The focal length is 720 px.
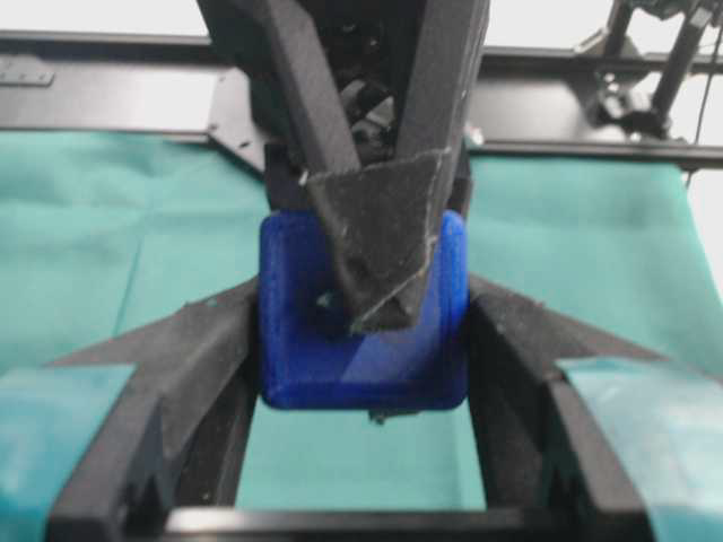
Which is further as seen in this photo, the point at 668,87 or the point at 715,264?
the point at 668,87

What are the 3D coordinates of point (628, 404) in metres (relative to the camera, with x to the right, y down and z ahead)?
(0.036, 0.018, 0.091)

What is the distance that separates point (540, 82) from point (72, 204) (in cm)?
47.5

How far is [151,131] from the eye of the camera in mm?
644

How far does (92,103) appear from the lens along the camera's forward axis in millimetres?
691

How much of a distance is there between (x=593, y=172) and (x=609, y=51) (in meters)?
0.190

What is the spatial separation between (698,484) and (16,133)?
0.661 meters

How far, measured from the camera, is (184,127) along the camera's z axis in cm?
65.4

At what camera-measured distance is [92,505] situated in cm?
7.5

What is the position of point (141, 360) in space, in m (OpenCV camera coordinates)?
(-0.030, 0.014, 0.105)

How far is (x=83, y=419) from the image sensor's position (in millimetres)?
89

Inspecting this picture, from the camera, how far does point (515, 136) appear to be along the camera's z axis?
67.4 centimetres

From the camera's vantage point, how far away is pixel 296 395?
14.3 cm

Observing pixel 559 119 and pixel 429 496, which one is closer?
pixel 429 496

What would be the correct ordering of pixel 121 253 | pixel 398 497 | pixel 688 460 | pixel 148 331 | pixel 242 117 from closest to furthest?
pixel 688 460 < pixel 148 331 < pixel 398 497 < pixel 121 253 < pixel 242 117

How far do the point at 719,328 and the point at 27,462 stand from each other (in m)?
0.554

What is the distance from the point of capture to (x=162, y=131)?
2.114ft

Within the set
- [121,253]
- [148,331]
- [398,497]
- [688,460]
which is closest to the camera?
[688,460]

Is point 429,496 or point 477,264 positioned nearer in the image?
point 429,496

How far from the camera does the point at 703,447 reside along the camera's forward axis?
3.42 inches

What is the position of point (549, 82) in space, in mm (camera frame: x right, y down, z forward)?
(209, -192, 747)

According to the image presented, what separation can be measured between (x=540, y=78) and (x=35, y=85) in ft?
1.679

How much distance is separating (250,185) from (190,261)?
0.093m
